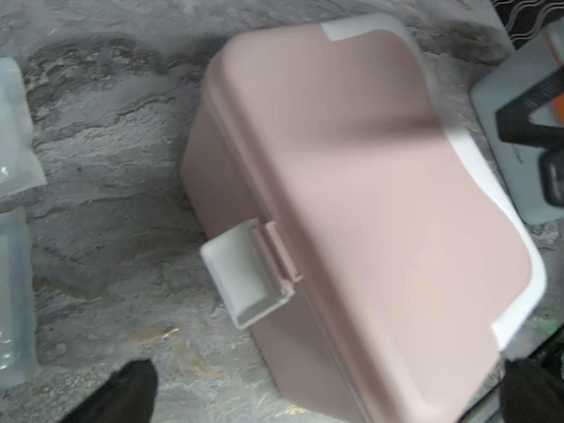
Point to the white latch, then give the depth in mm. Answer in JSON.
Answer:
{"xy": [250, 278], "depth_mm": 196}

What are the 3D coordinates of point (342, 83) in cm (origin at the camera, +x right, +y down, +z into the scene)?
(3.6, -7.1, 20.7)

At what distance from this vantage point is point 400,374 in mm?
167

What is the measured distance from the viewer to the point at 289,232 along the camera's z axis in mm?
181

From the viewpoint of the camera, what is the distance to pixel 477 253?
0.204 meters

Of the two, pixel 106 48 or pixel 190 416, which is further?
pixel 106 48

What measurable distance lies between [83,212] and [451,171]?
25.4cm

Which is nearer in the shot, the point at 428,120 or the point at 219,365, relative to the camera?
the point at 428,120

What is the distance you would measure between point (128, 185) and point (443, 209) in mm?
230

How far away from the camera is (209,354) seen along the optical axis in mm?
286

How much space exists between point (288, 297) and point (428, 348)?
2.83 inches

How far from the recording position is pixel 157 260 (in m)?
0.292

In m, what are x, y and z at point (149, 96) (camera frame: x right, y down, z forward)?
(-0.111, -0.094, 0.326)

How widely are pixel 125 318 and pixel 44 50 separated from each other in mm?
205

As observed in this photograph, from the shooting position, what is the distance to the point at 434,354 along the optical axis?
0.572 ft

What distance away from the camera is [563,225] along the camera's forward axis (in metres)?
0.510

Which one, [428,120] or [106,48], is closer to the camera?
[428,120]

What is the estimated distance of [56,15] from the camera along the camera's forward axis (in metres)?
0.318
